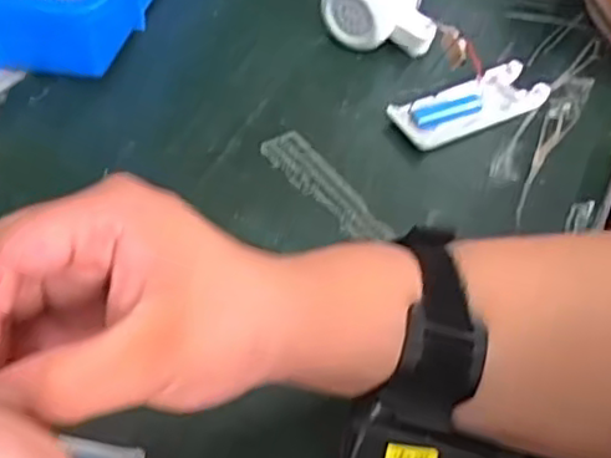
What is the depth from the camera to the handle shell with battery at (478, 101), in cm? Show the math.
Edges: (403, 135), (545, 83)
Actual span parallel to the image plane ≈ 10.3 cm
Span in pixels = √((545 − 403)² + (135 − 83)²) = 151 px
Focal length ≈ 790 px
Depth = focal length × actual span / span in pixels = 790 × 10.3 / 151 = 53.9 cm
